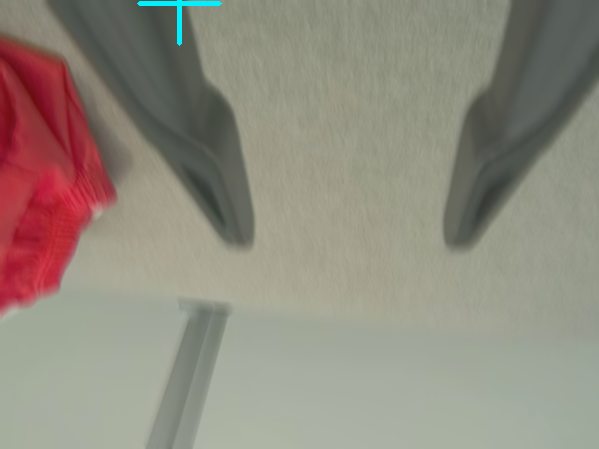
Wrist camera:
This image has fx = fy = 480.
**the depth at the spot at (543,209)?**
10.8 inches

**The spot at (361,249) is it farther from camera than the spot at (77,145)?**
yes

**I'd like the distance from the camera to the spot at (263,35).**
8.8 inches

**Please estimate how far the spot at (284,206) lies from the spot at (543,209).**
6.4 inches

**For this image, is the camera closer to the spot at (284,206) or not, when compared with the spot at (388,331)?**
yes

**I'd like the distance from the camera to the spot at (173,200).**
13.1 inches

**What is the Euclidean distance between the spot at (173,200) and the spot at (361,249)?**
5.2 inches

